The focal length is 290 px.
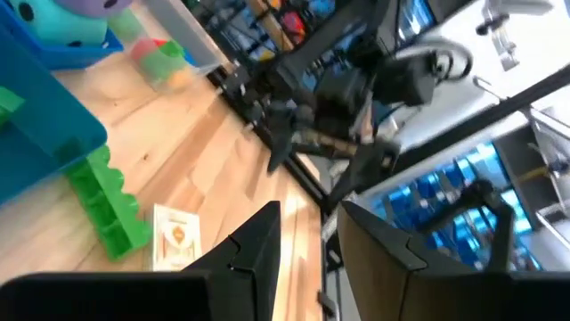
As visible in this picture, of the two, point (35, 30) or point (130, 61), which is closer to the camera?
point (35, 30)

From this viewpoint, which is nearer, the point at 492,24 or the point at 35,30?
the point at 35,30

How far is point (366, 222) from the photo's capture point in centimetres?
8.5

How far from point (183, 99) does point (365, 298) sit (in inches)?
20.44

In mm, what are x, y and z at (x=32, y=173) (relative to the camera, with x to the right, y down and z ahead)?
(-232, 9, 261)

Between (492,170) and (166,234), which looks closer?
(166,234)

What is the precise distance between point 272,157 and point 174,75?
0.238 metres

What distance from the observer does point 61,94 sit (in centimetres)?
25.7

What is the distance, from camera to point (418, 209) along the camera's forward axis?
4.576 metres

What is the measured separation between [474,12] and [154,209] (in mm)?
4737

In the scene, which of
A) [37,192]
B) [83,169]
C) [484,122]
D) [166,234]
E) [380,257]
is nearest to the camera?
[380,257]

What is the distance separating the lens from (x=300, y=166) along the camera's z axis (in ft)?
2.607

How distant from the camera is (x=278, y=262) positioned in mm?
94

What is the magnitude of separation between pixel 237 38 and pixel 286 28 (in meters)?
1.337

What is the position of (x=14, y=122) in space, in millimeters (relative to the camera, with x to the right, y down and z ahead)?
(-255, -38, 268)

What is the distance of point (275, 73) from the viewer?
0.588 m

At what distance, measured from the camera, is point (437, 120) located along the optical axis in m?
3.995

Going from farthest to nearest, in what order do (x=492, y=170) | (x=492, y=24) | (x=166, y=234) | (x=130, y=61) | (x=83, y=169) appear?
(x=492, y=170) > (x=492, y=24) > (x=130, y=61) > (x=166, y=234) > (x=83, y=169)

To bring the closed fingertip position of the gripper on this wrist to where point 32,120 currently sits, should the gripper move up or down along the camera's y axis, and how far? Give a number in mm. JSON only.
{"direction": "up", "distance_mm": 59}

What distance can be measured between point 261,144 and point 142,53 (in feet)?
1.083

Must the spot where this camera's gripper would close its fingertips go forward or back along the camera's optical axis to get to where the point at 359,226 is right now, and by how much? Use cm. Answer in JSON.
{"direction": "back", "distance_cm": 2.7}

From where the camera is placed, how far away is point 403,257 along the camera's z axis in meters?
0.064

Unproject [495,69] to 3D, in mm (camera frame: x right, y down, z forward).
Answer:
(2699, -1216, 3687)

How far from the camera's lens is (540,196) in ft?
14.407

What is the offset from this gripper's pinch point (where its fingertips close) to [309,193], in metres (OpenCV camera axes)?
(0.052, 0.065, 0.685)

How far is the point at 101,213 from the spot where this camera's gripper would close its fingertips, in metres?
0.260

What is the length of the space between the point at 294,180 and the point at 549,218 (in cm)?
541.7
